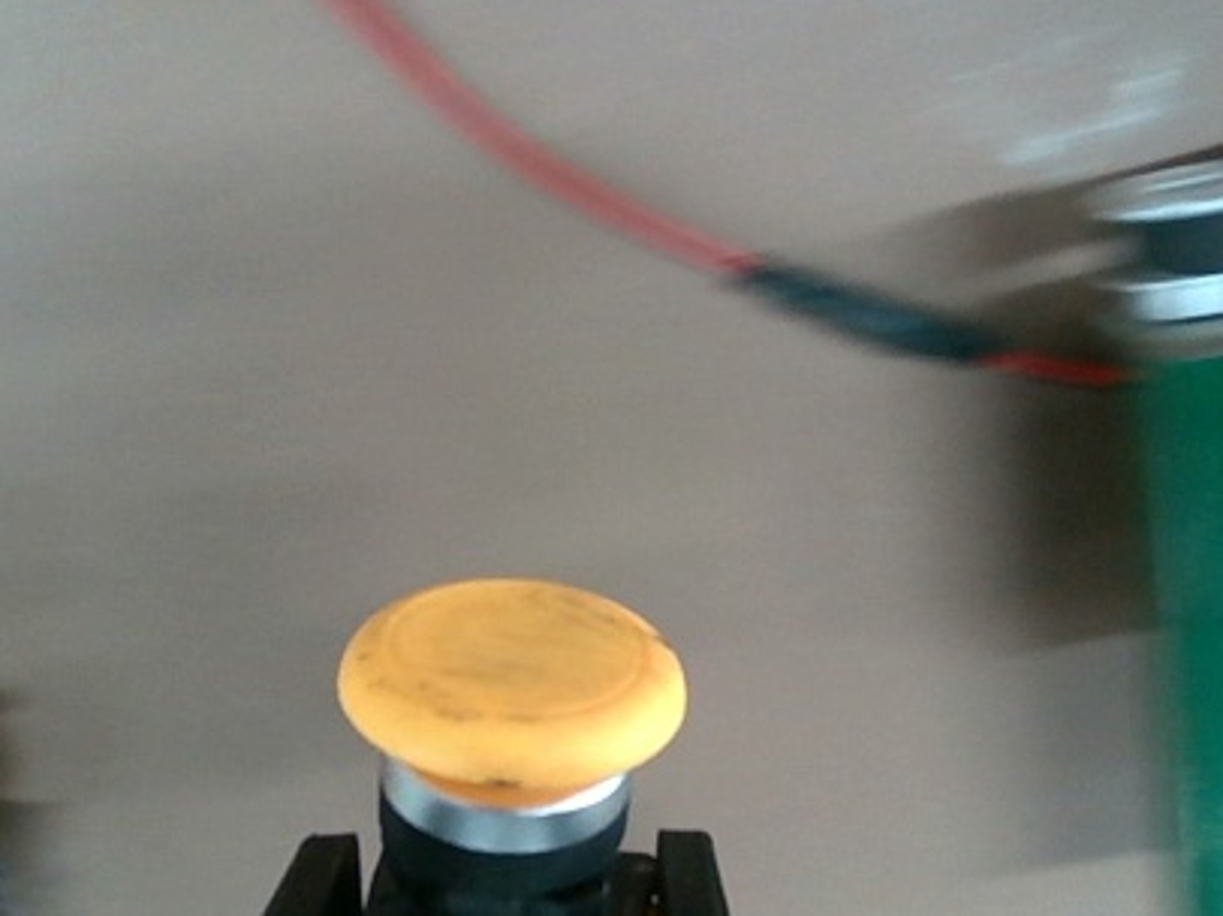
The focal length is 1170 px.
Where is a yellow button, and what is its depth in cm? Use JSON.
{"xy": [522, 691], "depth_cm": 12.6}
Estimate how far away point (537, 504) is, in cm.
28.2
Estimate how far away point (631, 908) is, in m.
0.145
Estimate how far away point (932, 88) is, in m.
0.244
